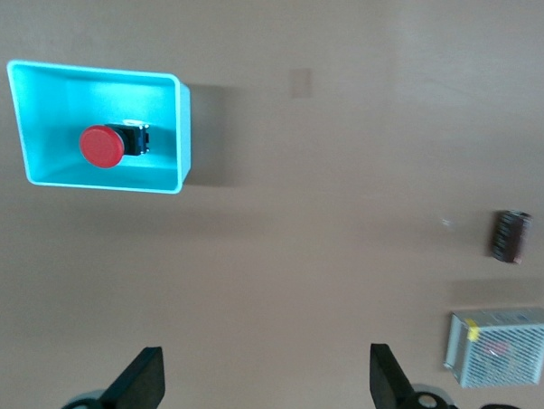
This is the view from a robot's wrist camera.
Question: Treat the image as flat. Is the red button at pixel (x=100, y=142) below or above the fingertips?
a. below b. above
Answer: b

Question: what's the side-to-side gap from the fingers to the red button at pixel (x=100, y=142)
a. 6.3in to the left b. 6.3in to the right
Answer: a

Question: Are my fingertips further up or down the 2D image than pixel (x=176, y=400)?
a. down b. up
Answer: b

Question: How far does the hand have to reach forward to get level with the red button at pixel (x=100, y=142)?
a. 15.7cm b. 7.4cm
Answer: a

